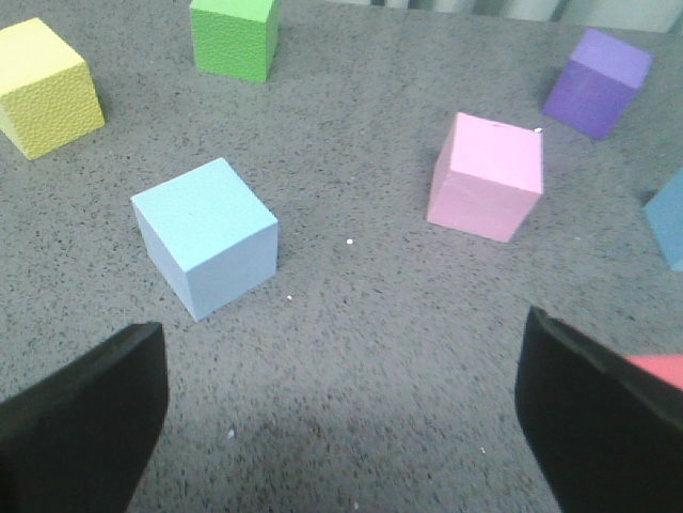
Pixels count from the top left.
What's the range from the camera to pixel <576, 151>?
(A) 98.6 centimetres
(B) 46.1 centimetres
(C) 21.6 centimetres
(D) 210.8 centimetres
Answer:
(B) 46.1 centimetres
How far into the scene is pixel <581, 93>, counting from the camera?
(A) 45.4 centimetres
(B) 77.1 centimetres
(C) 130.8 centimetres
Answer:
(A) 45.4 centimetres
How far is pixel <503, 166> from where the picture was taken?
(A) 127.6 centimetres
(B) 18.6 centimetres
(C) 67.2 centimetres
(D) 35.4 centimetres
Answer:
(D) 35.4 centimetres
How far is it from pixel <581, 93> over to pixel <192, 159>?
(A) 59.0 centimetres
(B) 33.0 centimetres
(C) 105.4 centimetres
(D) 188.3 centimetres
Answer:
(B) 33.0 centimetres
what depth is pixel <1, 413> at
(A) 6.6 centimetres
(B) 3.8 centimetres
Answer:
(A) 6.6 centimetres
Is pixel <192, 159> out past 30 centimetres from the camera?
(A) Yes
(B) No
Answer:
(A) Yes
